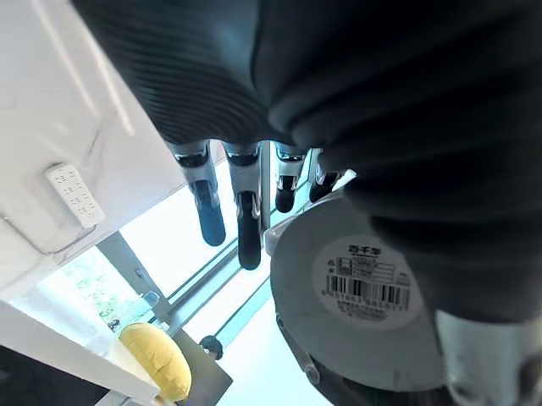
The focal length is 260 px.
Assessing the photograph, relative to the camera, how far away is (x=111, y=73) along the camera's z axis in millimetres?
705

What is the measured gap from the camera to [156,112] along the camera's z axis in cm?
8.1

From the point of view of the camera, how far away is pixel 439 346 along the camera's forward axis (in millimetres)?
78

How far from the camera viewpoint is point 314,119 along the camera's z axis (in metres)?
0.064

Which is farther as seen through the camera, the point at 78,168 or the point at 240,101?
the point at 78,168

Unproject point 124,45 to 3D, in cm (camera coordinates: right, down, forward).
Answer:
(-3.6, -3.9, 6.1)

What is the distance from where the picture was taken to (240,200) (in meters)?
0.138

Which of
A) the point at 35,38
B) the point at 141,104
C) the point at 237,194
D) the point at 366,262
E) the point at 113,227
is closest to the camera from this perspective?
the point at 141,104

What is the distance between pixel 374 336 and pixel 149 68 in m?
0.123

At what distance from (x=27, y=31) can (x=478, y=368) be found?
854 millimetres

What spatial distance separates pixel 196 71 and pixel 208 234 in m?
0.107

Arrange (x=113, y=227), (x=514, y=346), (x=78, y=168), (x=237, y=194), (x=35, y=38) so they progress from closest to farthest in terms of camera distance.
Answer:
1. (x=514, y=346)
2. (x=237, y=194)
3. (x=35, y=38)
4. (x=78, y=168)
5. (x=113, y=227)

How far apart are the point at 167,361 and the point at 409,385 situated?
35.76 inches

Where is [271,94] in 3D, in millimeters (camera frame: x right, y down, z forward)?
(-1, -29, 65)

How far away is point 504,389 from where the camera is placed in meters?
0.067

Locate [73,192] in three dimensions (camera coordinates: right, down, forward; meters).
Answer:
(-0.604, -0.052, 0.768)

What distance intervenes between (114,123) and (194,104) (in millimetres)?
876

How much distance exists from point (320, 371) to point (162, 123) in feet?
0.446

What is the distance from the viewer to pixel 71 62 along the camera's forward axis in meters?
0.624

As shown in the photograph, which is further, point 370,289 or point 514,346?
point 370,289

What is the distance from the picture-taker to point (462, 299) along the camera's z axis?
63 mm

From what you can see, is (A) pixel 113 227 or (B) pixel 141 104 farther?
(A) pixel 113 227

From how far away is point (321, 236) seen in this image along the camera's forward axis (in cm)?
11.2
